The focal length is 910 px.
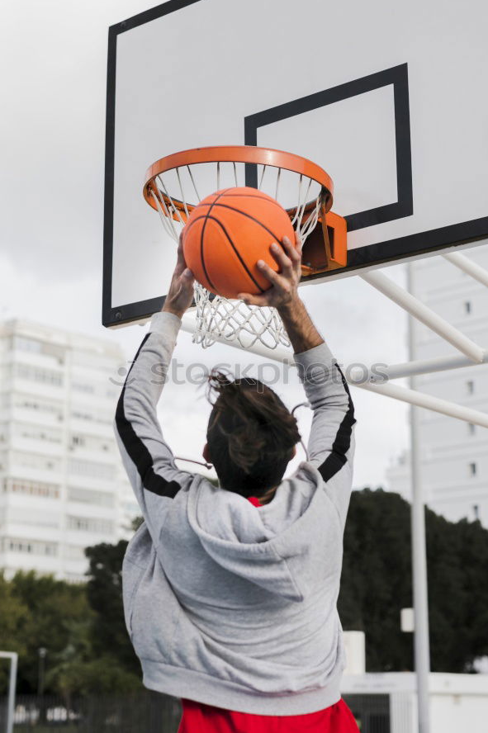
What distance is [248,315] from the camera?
321 centimetres

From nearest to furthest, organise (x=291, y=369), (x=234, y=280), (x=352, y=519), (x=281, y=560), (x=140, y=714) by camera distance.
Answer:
(x=281, y=560)
(x=234, y=280)
(x=291, y=369)
(x=140, y=714)
(x=352, y=519)

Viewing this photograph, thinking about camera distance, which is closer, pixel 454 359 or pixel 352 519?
pixel 454 359

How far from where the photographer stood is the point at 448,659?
25531mm

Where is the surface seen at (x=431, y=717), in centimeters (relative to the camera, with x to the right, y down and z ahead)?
(280, 525, 1358)

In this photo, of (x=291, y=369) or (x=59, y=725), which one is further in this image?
(x=59, y=725)

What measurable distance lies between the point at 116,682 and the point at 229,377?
31.8 m

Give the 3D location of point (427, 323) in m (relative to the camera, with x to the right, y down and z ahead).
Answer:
(0.83, -0.20, 4.13)

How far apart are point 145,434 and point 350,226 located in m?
1.70

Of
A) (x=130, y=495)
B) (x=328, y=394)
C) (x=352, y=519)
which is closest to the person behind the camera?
(x=328, y=394)

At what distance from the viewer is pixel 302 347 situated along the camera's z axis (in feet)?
7.36

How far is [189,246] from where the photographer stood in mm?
2651

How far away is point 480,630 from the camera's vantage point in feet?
84.6

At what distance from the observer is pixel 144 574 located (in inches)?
80.1

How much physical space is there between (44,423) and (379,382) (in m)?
58.1

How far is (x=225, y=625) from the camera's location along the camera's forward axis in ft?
6.33

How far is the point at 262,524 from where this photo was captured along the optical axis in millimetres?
1865

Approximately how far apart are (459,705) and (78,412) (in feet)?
168

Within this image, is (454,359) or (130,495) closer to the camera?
(454,359)

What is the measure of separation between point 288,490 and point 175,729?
55.3ft

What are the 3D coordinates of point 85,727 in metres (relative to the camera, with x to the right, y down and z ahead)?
(-3.09, 7.04, 17.73)

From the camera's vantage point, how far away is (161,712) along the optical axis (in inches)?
686

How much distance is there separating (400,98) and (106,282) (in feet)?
5.02
